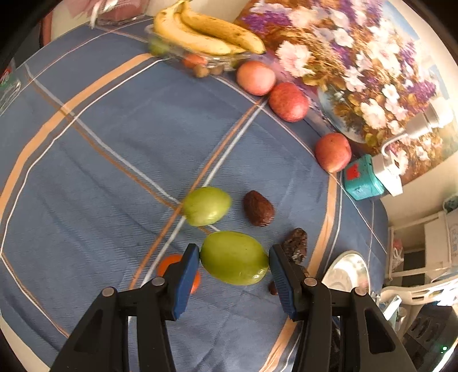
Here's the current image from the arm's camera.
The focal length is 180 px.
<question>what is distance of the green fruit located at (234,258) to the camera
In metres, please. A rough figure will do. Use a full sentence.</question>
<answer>From where the picture was taken, the green fruit located at (234,258) is about 0.11 m away.</answer>
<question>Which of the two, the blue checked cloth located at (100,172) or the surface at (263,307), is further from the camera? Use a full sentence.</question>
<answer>Looking at the blue checked cloth located at (100,172) and the surface at (263,307), the one further back is the surface at (263,307).</answer>
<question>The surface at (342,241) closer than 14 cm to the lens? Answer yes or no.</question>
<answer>No.</answer>
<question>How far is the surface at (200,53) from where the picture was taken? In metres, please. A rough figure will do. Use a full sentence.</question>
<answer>The z-distance from the camera to the surface at (200,53) is 0.19 m.</answer>
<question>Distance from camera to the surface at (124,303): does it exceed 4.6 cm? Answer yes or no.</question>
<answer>Yes.</answer>
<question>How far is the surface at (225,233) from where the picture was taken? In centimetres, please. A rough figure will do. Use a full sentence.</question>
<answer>The range from the camera to the surface at (225,233) is 12 cm.</answer>
